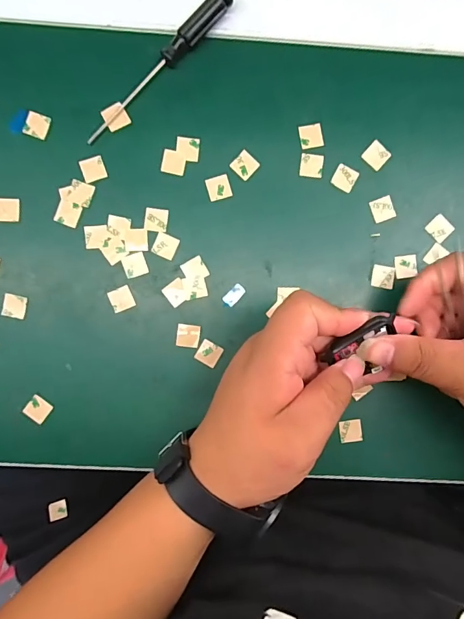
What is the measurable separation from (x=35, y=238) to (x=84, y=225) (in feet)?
0.11

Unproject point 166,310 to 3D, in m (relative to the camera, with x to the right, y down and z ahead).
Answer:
(-0.044, 0.001, 0.288)

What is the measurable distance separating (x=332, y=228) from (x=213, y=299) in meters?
0.10

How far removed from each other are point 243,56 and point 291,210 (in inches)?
4.19

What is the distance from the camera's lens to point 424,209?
0.29 metres

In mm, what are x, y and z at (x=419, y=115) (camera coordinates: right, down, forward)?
(131, -135, 290)

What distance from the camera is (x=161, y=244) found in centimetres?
29.0

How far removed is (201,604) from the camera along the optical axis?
9.81 inches

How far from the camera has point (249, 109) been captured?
289 millimetres

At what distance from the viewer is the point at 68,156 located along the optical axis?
0.29m

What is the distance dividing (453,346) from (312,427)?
3.67 inches

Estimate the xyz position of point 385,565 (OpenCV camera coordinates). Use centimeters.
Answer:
(9.3, 15.6, 24.1)

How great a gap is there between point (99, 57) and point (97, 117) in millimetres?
39

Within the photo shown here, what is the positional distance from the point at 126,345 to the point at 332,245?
0.517 ft

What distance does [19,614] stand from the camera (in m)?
0.24

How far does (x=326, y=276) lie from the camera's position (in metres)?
0.29

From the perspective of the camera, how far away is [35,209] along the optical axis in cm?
29.3

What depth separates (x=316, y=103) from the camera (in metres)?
0.29
